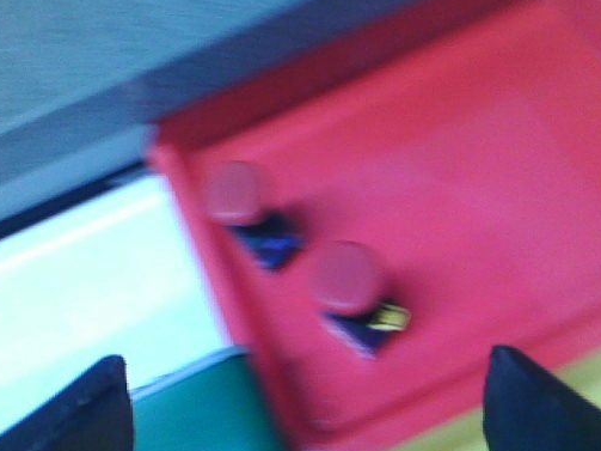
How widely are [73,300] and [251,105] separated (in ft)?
0.576

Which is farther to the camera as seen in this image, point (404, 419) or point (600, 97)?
point (600, 97)

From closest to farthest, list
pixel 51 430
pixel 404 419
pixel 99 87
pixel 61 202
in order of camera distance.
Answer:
pixel 51 430 < pixel 404 419 < pixel 99 87 < pixel 61 202

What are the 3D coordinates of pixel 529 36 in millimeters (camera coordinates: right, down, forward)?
(162, -133, 419)

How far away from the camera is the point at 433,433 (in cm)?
29.0

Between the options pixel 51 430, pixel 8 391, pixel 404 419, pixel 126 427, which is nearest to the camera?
pixel 51 430

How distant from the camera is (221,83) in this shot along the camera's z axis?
1.217 ft

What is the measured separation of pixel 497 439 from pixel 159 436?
19.9 centimetres

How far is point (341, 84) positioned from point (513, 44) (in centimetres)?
12.4

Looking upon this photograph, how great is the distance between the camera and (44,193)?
0.414 m

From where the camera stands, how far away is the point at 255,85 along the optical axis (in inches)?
15.31

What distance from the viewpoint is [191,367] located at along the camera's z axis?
280 millimetres

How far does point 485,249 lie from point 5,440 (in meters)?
0.313

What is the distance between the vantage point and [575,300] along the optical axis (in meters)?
0.332

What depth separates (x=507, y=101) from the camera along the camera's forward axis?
1.307 feet

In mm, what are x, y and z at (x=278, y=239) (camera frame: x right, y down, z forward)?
(-13, 8, 345)

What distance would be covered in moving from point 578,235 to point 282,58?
209 mm

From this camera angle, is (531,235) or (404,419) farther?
(531,235)

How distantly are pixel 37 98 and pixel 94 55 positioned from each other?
41 millimetres

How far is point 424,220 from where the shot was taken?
1.215 feet

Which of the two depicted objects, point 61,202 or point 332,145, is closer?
point 332,145

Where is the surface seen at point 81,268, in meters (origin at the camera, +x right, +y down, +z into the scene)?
(-0.148, 0.029, 0.400)

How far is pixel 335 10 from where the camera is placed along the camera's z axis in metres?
0.359
